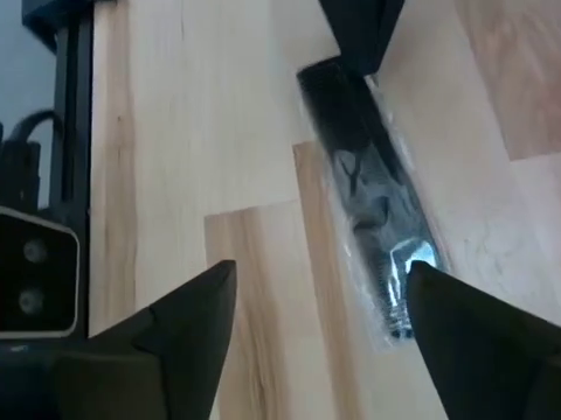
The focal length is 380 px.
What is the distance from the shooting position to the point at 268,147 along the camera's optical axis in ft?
0.560

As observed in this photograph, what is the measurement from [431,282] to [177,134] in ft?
0.448

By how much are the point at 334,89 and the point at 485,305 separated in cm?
12.5

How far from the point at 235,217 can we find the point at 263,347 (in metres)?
0.054

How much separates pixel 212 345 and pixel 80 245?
113mm

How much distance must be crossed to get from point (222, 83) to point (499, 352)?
16.2cm

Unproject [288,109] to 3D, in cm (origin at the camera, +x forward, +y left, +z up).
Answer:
(17.5, -0.4, 4.7)

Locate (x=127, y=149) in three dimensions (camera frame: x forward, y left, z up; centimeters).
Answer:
(18.3, 7.3, 2.9)

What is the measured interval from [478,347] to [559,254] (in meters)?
0.096

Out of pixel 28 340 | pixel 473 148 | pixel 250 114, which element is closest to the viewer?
pixel 28 340

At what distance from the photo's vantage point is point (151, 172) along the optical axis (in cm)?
17.7

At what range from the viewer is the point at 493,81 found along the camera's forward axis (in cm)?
16.2

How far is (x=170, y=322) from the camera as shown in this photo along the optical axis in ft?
0.224

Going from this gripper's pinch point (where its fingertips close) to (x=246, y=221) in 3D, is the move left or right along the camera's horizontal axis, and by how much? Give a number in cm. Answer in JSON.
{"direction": "left", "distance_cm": 2.7}

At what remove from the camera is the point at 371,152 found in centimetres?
16.2

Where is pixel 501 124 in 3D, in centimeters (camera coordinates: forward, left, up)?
(15.6, -9.3, 3.6)

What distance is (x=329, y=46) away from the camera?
0.593 feet

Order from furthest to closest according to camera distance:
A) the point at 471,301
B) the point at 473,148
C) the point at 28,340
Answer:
the point at 473,148, the point at 28,340, the point at 471,301

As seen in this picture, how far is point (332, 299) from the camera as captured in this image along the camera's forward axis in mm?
147

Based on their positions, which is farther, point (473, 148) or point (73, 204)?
point (73, 204)

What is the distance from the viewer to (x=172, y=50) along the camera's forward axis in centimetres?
19.6

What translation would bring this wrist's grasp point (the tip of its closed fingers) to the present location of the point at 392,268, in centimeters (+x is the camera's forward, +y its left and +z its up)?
(3.8, -3.1, -0.4)

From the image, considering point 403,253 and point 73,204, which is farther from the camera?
point 73,204

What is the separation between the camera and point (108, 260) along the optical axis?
0.550ft

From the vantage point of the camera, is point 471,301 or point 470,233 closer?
point 471,301

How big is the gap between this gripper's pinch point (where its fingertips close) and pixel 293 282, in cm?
4.4

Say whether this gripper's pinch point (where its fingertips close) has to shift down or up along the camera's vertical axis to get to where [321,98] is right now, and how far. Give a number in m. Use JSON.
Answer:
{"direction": "up", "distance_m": 0.070}
